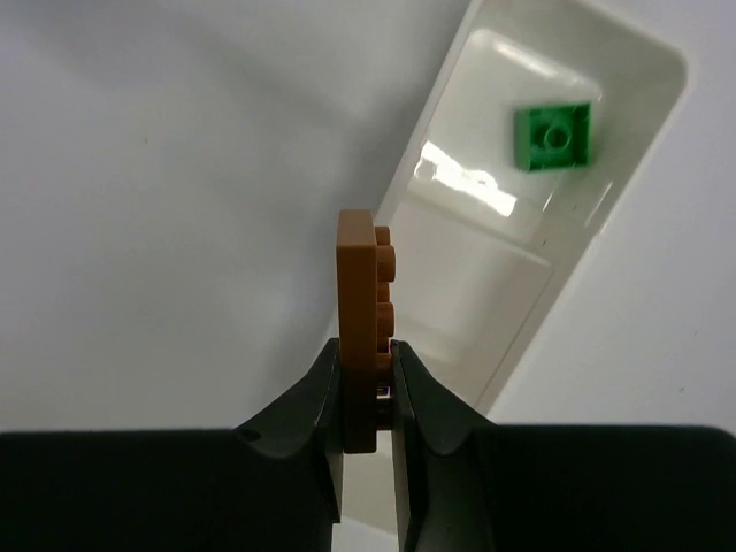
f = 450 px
<question>Find the true width of the small green brick.</question>
<answer>Around 0.036 metres, I'd say.</answer>
<question>What is the depth value of the small green brick?</question>
<answer>It's roughly 0.227 metres from the lens.</answer>
